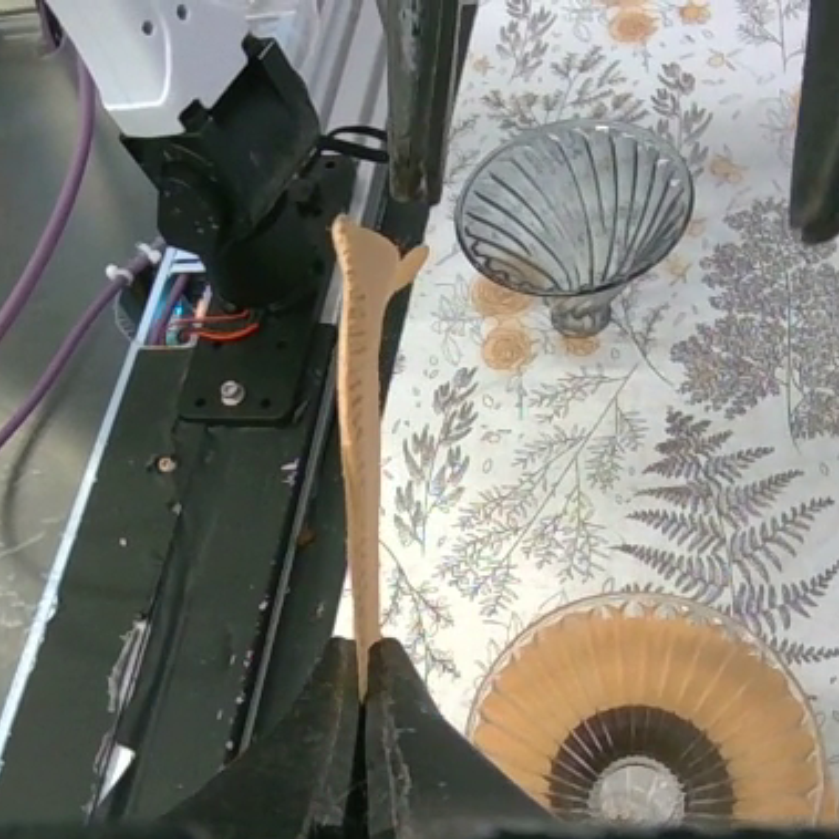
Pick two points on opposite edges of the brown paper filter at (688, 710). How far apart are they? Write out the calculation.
Real span ≈ 10.9 cm
Opposite edges: (474, 710), (809, 710)
Span in pixels = 809 - 474 = 335 px
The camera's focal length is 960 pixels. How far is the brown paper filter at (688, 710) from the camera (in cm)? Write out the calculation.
Depth = focal length * real span / span in pixels = 960 * 10.9 / 335 = 31.2 cm
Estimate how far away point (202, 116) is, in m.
0.43
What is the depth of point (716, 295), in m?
0.51
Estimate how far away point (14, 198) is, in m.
0.68
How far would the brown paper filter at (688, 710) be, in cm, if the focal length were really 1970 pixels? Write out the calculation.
Depth = focal length * real span / span in pixels = 1970 * 10.9 / 335 = 64.1 cm
